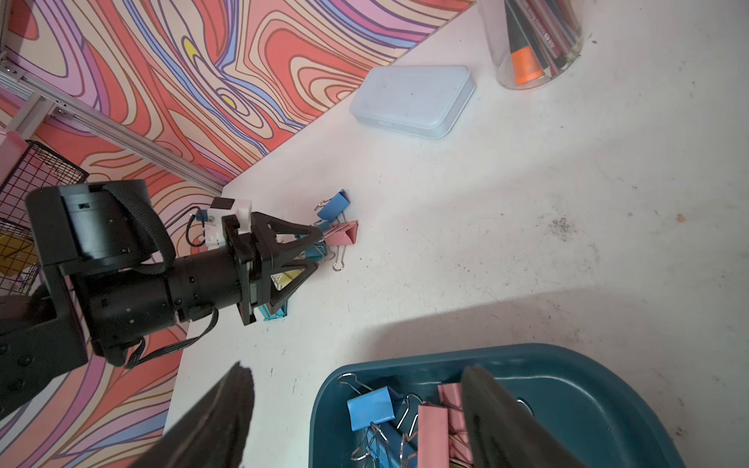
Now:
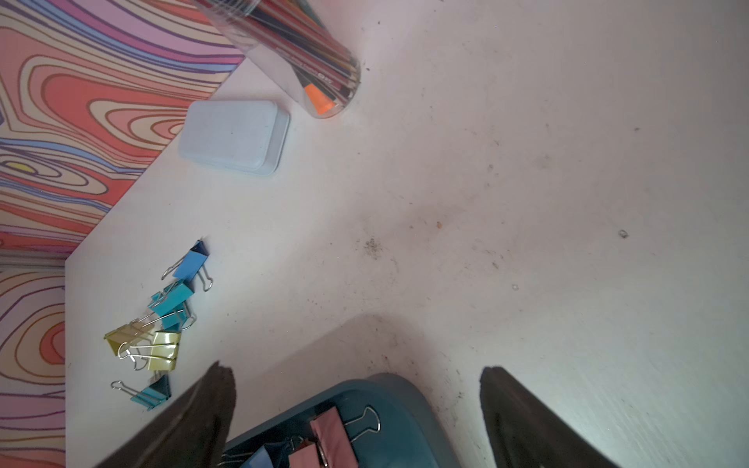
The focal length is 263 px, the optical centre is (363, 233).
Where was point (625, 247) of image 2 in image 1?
out of view
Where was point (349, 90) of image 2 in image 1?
[565, 61]
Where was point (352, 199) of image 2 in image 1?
[541, 172]
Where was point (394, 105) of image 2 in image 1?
[626, 80]
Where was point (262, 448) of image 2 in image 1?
[384, 389]
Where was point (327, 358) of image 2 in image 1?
[473, 330]
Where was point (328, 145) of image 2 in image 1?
[517, 116]
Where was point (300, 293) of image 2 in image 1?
[451, 257]
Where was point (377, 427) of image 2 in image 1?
hidden
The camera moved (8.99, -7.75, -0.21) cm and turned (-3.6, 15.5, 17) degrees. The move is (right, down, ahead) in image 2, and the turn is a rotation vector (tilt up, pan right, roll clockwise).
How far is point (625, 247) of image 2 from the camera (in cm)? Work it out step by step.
Match in image 1: out of view, so can't triangulate
Depth by eye ≈ 18.9 cm
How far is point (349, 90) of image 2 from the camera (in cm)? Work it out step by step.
Match in image 1: (565, 61)
Lens distortion: small, but non-square pixels can throw off triangulation
Depth by eye ≈ 31.1 cm
